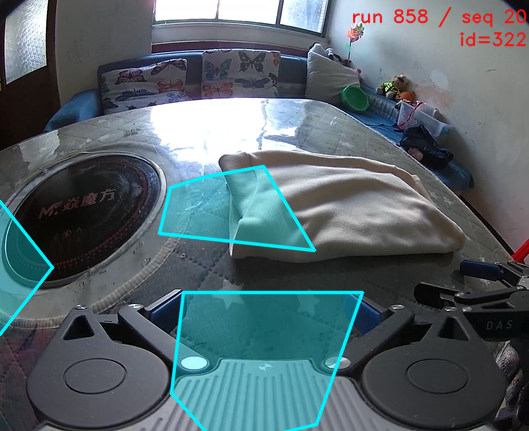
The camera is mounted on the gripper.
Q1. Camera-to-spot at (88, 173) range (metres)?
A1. The spot at (88, 173) sits about 0.266 meters away.

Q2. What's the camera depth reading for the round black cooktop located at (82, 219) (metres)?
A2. The round black cooktop located at (82, 219) sits about 0.209 meters away.

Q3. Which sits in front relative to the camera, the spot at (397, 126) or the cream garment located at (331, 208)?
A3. It looks like the cream garment located at (331, 208) is nearer.

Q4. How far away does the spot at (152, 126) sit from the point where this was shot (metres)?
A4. The depth is 0.379 meters.

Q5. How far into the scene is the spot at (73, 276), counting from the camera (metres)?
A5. 0.161 meters, roughly.

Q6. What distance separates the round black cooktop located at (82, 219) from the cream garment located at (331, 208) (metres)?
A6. Somewhere around 0.262 meters.

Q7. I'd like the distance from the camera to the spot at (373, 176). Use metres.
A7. About 0.280 meters from the camera.

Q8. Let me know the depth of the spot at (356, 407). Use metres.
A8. Roughly 0.044 meters from the viewpoint.

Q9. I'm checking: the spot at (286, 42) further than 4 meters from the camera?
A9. No.

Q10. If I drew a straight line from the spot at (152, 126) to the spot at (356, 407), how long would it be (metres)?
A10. About 0.468 meters, straight-line.

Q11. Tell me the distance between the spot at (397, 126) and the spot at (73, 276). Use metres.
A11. About 2.163 meters.

